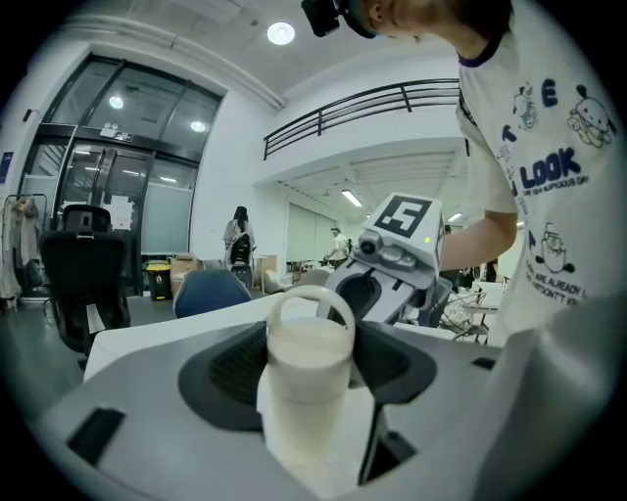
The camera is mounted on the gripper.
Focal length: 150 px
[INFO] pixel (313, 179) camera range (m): 3.318
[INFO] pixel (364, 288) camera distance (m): 0.179
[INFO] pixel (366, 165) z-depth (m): 2.516
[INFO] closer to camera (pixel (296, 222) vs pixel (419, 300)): pixel (419, 300)
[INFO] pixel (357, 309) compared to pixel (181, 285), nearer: pixel (357, 309)
